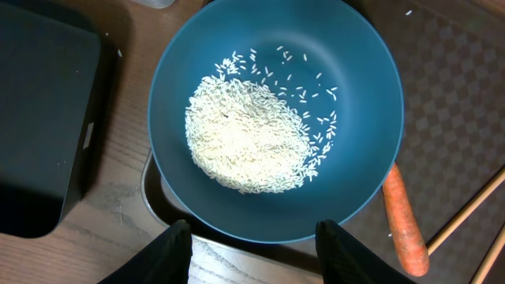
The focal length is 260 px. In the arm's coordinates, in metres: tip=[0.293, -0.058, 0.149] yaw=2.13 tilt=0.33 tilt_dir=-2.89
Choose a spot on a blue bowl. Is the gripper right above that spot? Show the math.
Blue bowl: pixel (319, 28)
Spot straight below the gripper: (236, 157)
Gap right in the image ≈ 0.069 m
Gap up in the image ≈ 0.112 m
Image right, in the arm's axes = (cos(yaw), sin(yaw)) = (cos(2.13), sin(2.13)) = (-0.531, 0.848)
Image up, in the arm's axes = (-sin(yaw), cos(yaw)) = (-0.848, -0.531)
Move = gap right × image right + gap up × image up = 0.069 × (-0.531, 0.848) + 0.112 × (-0.848, -0.531) = (-0.132, -0.001) m
Target = tip + move = (0.293, -0.058) + (-0.132, -0.001) = (0.161, -0.059) m
Distance to move = √((-0.132)² + (-0.001)²) = 0.132 m
Lined up (within 0.02 m)? 0.132 ≥ 0.02, so no
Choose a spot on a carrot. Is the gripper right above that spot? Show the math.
Carrot: pixel (407, 237)
Spot straight below the gripper: (236, 157)
Gap right in the image ≈ 0.168 m
Gap up in the image ≈ -0.079 m
Image right, in the arm's axes = (cos(yaw), sin(yaw)) = (cos(2.13), sin(2.13)) = (-0.531, 0.848)
Image up, in the arm's axes = (-sin(yaw), cos(yaw)) = (-0.848, -0.531)
Move = gap right × image right + gap up × image up = 0.168 × (-0.531, 0.848) + (-0.079) × (-0.848, -0.531) = (-0.022, 0.184) m
Target = tip + move = (0.293, -0.058) + (-0.022, 0.184) = (0.271, 0.126) m
Distance to move = √((-0.022)² + 0.184²) = 0.185 m
Lined up (within 0.02 m)? 0.185 ≥ 0.02, so no
